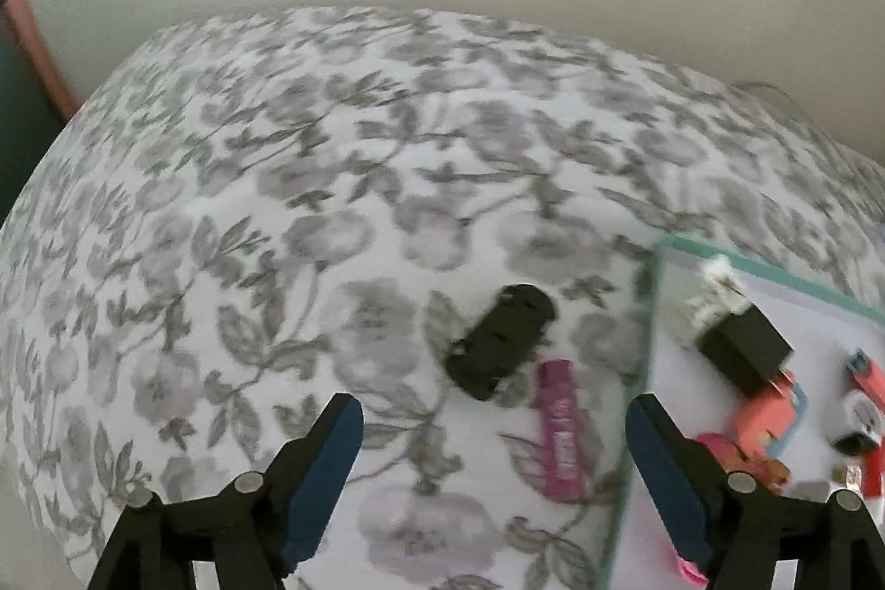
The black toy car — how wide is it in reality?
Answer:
Approx. 32 mm.
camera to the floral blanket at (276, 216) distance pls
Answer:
Approx. 282 mm.
